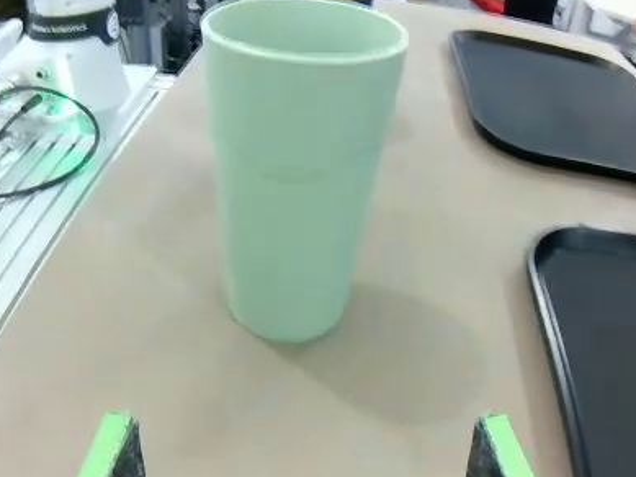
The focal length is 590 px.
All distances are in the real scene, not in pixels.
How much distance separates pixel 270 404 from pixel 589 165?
0.368 meters

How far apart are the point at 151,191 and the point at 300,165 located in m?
0.212

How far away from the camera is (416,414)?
0.931 ft

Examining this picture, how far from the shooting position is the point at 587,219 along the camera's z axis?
17.19 inches

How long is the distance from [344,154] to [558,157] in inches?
12.60

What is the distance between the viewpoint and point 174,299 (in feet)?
1.097

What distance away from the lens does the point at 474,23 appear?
83.2 cm

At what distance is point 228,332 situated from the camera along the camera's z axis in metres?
0.319

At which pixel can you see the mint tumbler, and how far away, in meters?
(301, 167), 0.239 meters

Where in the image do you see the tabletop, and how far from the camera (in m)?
(192, 412), 0.275 m

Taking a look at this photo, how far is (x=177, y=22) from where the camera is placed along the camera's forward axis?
201.7 cm

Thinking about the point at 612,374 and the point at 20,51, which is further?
the point at 20,51

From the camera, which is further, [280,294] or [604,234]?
[604,234]

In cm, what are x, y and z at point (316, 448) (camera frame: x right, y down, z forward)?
(-0.1, 9.8, 26.4)

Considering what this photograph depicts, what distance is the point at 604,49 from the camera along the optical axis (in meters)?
0.834

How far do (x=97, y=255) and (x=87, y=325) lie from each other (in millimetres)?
62

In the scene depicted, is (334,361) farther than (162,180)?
No

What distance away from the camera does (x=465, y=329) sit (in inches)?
13.09

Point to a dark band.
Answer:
[71,23]

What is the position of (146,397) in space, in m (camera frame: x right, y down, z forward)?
(-0.086, 0.079, 0.279)
